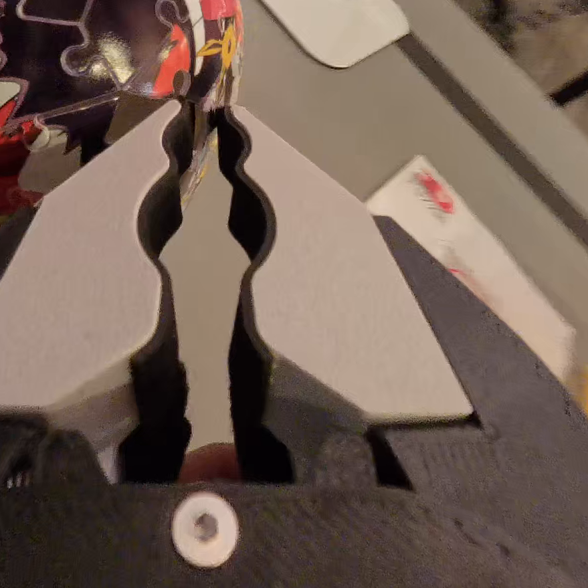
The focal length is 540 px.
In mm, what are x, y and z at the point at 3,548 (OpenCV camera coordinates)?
(-27, 22, 52)

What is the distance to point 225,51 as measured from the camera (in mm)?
127

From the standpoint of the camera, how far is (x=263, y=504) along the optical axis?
0.058 meters

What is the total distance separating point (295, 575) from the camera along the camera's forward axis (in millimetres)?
55

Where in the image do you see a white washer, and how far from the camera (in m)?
(204, 528), 0.059 m

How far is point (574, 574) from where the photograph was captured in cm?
6.4

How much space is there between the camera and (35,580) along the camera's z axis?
0.051m

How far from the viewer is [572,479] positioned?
2.77 inches

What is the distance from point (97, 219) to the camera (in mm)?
87

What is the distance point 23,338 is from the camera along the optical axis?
70 mm
